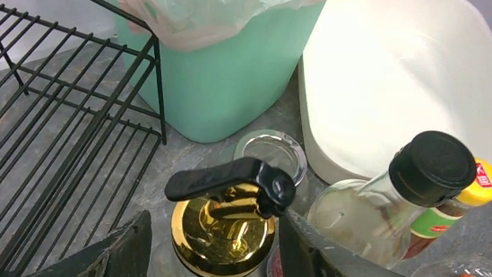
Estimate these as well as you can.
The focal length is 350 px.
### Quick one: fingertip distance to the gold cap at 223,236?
1.6 inches

